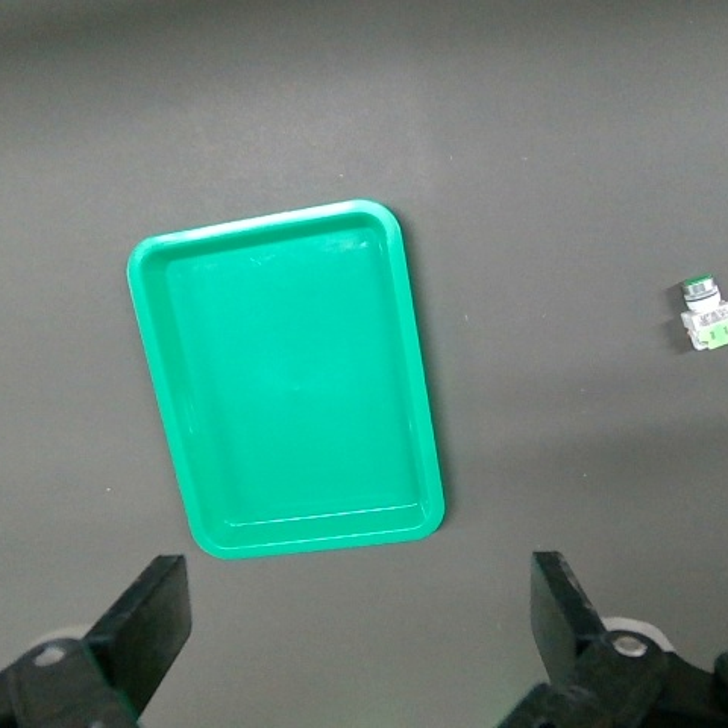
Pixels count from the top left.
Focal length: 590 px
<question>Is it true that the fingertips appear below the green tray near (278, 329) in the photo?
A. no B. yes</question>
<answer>B. yes</answer>
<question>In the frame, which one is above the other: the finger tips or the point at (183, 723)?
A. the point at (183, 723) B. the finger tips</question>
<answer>B. the finger tips</answer>
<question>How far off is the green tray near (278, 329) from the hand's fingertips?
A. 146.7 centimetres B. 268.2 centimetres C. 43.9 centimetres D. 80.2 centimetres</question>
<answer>C. 43.9 centimetres</answer>
